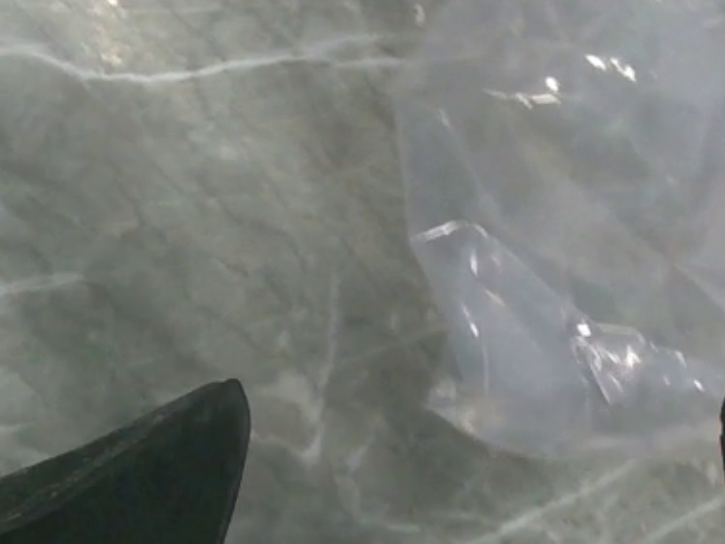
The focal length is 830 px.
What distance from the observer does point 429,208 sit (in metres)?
0.20

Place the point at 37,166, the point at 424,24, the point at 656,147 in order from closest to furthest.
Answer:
1. the point at 37,166
2. the point at 424,24
3. the point at 656,147

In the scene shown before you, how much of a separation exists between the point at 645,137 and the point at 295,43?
3.86 inches

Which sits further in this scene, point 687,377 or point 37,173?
point 687,377

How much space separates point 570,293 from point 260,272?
0.276ft

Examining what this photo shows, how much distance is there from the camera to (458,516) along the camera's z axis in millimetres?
222

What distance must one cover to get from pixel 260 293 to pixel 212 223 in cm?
1.9

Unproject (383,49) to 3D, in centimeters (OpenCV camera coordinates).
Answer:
(0.5, -4.9, 18.8)

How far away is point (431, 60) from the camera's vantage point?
0.631 ft

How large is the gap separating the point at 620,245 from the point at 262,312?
3.92 inches

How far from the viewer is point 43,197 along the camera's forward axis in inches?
6.75

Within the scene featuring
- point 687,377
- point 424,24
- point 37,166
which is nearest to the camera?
point 37,166

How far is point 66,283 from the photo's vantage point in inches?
6.94

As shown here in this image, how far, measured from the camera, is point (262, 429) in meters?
0.20

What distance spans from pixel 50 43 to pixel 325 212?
62mm

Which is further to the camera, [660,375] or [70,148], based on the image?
[660,375]

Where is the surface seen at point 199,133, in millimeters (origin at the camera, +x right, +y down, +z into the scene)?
(-32, -28, 178)

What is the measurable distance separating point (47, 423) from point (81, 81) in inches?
2.70

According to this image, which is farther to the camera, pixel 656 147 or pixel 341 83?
pixel 656 147

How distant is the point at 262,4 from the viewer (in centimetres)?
17.8

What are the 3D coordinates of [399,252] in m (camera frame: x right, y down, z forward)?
(0.009, -0.004, 0.200)

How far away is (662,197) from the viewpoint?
0.23 metres

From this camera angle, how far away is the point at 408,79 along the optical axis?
0.629ft
